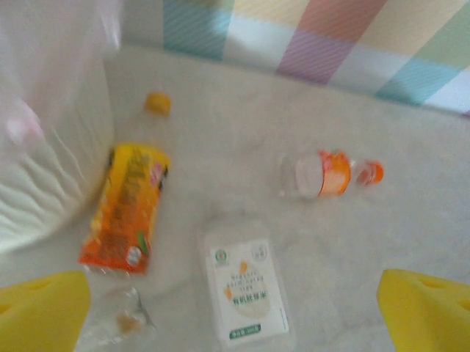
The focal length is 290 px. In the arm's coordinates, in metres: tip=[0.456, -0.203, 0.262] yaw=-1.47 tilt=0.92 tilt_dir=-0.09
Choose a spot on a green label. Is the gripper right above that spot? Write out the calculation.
Green label: at (255, 329)
Where the gripper would land: (179, 304)
Offset right in the picture ≈ 0.065 m
Offset up in the picture ≈ -0.023 m
Picture right, in the arm's axes = (cos(yaw), sin(yaw)) = (cos(-1.47), sin(-1.47)) = (0.101, -0.995)
Picture up, in the arm's axes = (-sin(yaw), cos(yaw)) = (0.995, 0.101)
Move = offset right * picture right + offset up * picture up = 0.065 * (0.101, -0.995) + (-0.023) * (0.995, 0.101) = (-0.016, -0.067) m
New position = tip + move = (0.456, -0.203) + (-0.016, -0.067) = (0.440, -0.270) m
Distance to move = sqrt((-0.016)^2 + (-0.067)^2) = 0.069 m
Lined up (within 0.02 m)? 0.069 >= 0.02, so no
